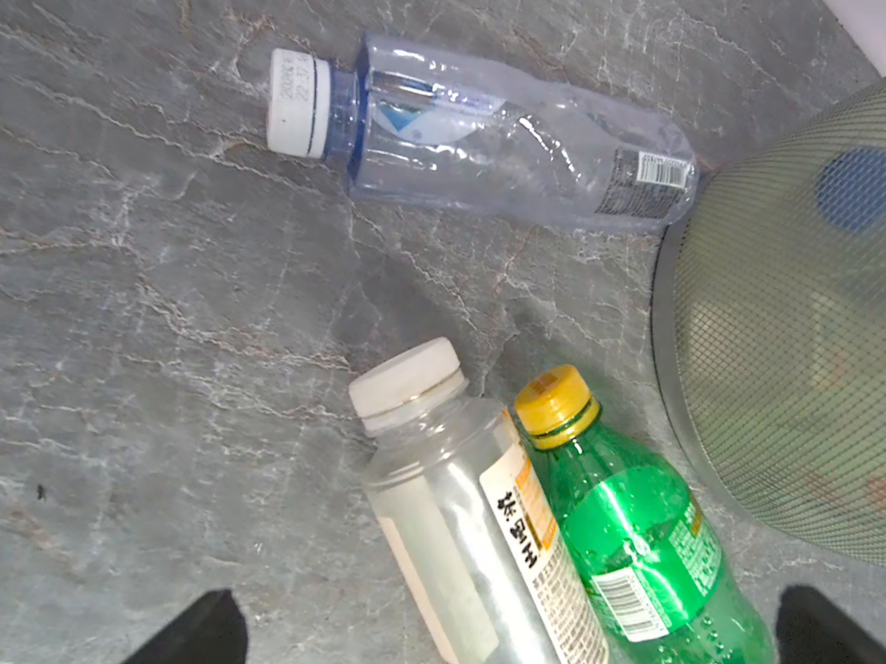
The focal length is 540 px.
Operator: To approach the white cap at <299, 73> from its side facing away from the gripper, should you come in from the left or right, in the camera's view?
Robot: Left.
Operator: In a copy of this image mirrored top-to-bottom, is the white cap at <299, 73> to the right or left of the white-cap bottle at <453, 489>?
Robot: Left.
